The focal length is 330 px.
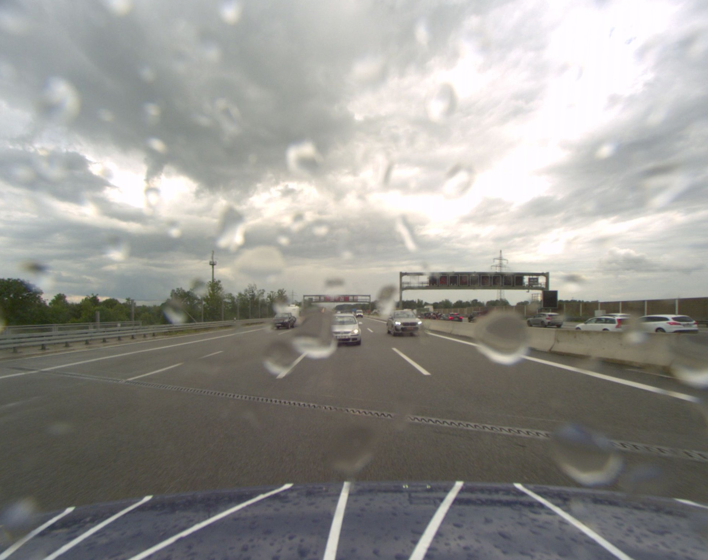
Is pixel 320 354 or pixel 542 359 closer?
pixel 542 359

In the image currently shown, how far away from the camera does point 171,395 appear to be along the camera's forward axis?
268 inches

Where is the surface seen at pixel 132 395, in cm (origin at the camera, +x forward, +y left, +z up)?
(677, 472, -246)

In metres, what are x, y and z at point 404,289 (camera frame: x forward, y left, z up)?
(57.38, -8.67, -1.78)

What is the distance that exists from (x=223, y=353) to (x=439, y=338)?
36.4 ft

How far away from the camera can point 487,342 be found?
15556 millimetres

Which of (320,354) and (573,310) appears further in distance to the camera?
(573,310)

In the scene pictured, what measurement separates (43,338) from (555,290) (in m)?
64.3

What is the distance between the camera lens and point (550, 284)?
2274 inches

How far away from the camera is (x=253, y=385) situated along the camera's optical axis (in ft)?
24.9

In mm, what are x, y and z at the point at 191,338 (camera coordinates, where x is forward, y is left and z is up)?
(24033, 12034, -4335)

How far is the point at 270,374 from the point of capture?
880cm

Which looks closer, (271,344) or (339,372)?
(339,372)

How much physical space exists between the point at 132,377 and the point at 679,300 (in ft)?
162

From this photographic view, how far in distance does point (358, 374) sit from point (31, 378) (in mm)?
9346

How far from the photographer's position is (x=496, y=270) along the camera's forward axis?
5781cm

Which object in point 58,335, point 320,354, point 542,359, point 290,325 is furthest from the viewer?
point 290,325

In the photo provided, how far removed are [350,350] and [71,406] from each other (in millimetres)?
8996

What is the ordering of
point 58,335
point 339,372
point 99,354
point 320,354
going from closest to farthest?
point 339,372, point 320,354, point 99,354, point 58,335

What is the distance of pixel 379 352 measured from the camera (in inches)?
488

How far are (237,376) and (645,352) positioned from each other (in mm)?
10246

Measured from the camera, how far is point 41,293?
6369cm

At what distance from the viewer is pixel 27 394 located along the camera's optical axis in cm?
712
